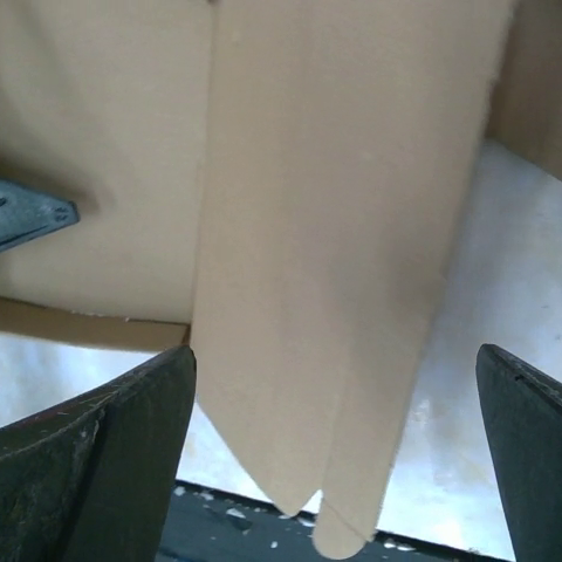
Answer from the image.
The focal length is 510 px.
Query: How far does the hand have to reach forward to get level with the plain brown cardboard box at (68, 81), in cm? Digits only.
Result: 17.3
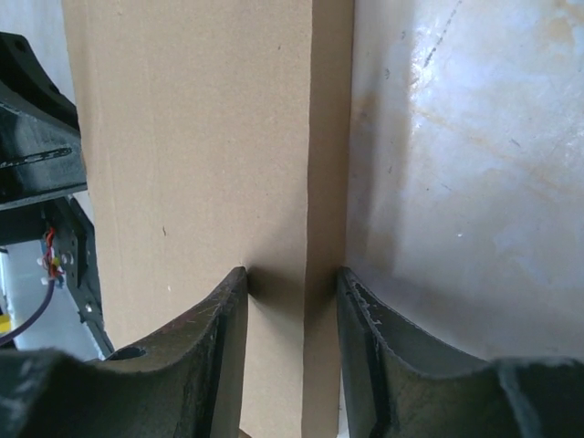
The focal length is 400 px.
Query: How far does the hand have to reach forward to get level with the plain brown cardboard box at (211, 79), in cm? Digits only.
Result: 5.0
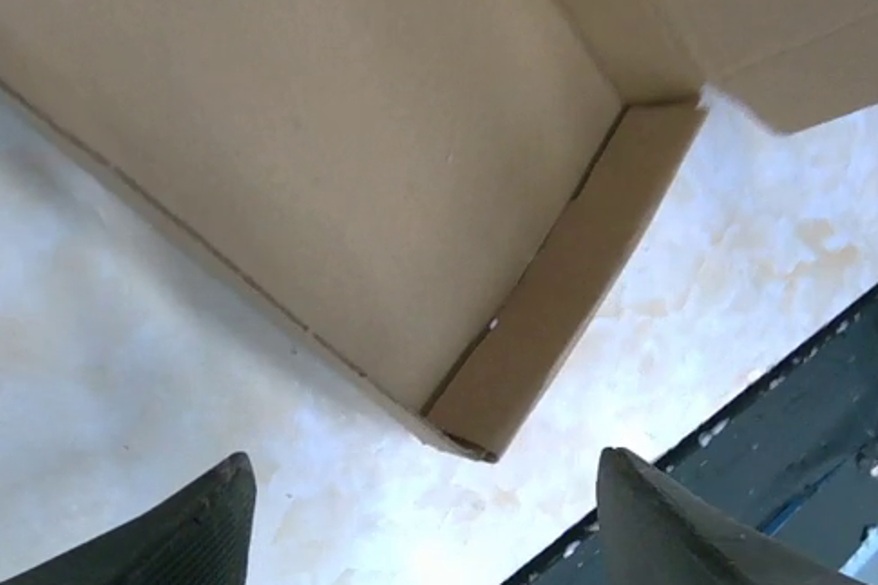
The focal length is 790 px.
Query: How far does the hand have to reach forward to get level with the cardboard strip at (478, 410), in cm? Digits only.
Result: 5.0
